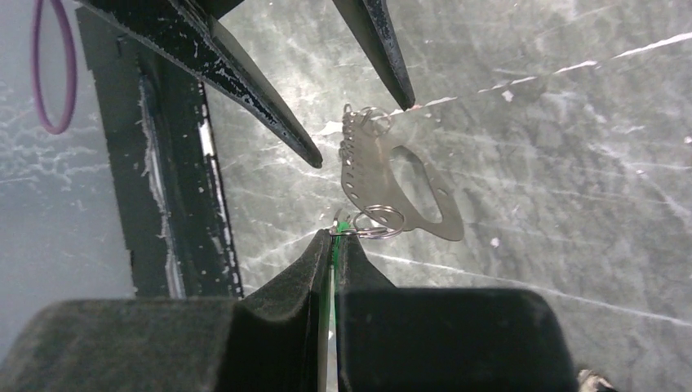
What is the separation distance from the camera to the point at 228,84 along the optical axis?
4.50 inches

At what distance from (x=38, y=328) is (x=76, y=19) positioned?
0.459 m

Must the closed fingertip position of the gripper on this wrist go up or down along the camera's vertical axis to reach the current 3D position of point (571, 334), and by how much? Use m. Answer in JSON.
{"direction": "down", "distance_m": 0.085}

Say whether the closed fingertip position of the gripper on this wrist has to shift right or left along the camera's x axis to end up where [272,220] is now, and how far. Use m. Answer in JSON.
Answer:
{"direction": "left", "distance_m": 0.065}

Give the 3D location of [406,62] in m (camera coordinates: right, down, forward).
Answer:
(0.044, -0.107, 0.286)

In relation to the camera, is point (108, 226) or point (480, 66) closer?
point (480, 66)

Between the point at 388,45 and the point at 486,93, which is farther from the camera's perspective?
the point at 486,93

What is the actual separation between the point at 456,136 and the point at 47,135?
0.419 m

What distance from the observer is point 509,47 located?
0.875 feet

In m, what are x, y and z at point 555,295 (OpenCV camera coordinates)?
(0.152, 0.075, 0.263)

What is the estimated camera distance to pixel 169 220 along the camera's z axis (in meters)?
0.339

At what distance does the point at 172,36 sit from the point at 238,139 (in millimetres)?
230

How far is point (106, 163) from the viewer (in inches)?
14.00

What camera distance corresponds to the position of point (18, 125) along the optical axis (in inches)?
15.14

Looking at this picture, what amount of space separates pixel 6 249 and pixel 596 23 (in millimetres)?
611

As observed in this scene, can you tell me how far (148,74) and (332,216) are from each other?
0.230 metres

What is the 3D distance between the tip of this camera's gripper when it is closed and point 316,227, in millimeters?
161

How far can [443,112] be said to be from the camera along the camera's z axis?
0.280m

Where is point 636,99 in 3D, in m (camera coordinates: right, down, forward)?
(0.201, -0.067, 0.247)

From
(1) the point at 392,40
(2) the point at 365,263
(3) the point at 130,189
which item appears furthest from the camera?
(3) the point at 130,189

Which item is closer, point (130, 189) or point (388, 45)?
point (388, 45)

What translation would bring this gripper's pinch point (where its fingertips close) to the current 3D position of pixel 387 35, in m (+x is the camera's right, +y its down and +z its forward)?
(0.018, -0.074, -0.026)

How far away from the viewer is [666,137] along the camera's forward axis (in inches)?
9.60

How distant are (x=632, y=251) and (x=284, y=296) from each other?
0.275 m

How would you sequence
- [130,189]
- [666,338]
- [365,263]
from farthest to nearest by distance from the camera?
[130,189]
[666,338]
[365,263]

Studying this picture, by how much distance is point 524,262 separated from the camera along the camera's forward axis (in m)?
0.267

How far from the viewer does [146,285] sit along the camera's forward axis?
346 mm
